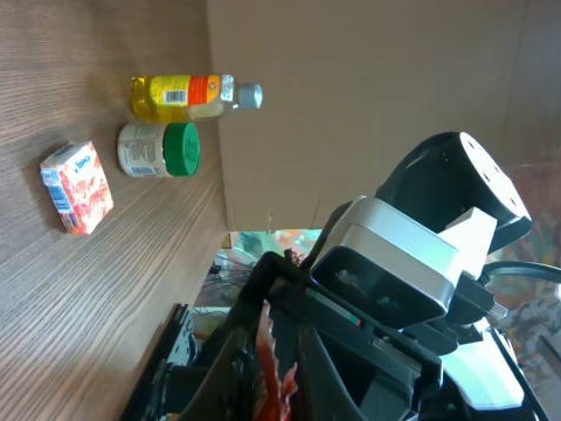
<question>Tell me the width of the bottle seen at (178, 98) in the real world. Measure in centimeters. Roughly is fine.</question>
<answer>5</answer>
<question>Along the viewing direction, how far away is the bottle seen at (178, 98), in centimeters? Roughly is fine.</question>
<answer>48</answer>
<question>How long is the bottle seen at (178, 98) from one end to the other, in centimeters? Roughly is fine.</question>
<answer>17</answer>
